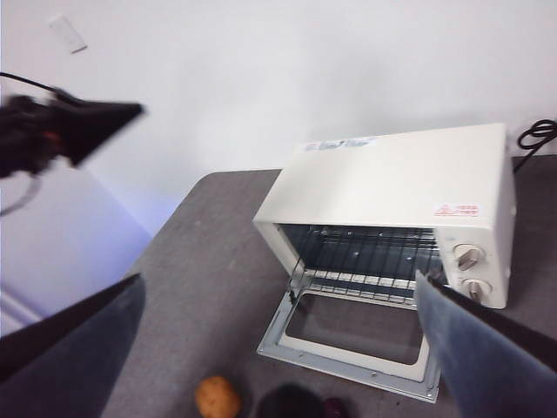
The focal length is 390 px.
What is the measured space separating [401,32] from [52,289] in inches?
58.48

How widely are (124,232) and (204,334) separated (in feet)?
3.562

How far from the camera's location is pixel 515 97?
706 millimetres

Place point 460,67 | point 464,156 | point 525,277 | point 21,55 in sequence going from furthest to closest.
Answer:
point 21,55, point 460,67, point 525,277, point 464,156

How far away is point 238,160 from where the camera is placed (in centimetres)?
116.6

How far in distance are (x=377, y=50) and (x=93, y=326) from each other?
760mm

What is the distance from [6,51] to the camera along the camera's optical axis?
1.211 meters

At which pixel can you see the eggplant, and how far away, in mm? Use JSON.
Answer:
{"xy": [289, 404], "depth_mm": 612}

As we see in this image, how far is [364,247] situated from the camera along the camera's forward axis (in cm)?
72.1

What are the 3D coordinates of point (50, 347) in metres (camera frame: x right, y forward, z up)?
(-0.049, 0.082, -0.029)

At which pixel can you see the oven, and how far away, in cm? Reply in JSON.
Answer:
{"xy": [392, 187], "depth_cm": 56.9}

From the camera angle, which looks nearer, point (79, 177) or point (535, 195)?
point (535, 195)

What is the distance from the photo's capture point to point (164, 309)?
889 millimetres

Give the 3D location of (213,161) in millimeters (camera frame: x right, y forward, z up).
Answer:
(-224, 1217, 144)

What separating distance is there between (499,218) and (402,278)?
0.617 ft

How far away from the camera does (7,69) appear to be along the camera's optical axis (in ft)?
4.190

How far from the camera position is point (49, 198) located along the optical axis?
146.8 centimetres

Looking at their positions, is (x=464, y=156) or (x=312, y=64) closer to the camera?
(x=464, y=156)

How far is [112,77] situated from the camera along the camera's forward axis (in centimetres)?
110.7

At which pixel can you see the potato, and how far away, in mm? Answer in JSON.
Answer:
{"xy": [218, 399], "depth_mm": 618}
